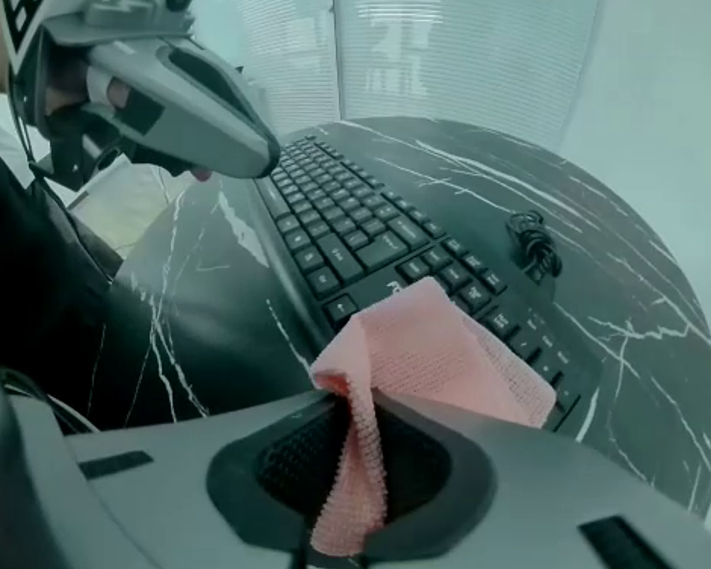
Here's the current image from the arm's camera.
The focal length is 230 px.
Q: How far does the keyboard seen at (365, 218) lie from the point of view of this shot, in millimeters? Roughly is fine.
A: 187 millimetres.
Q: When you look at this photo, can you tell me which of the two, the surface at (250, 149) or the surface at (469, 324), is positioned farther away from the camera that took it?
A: The surface at (469, 324).
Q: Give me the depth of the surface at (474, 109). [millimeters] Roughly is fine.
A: 798 millimetres.
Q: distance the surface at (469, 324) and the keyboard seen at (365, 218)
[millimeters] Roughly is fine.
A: 116 millimetres.
